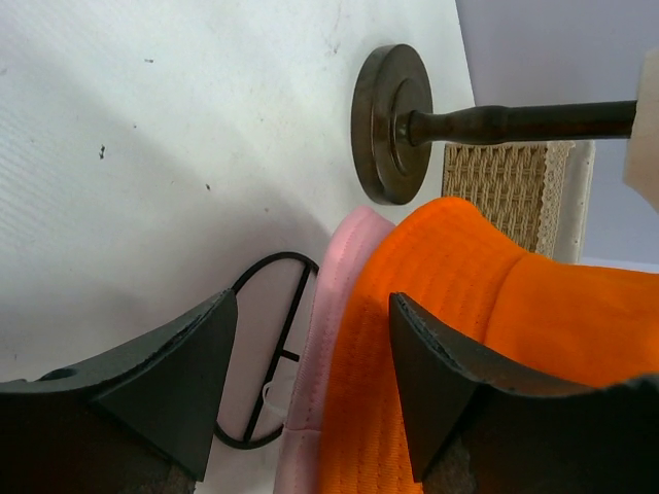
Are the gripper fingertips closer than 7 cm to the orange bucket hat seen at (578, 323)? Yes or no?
No.
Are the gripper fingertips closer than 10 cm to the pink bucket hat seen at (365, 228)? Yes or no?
Yes.
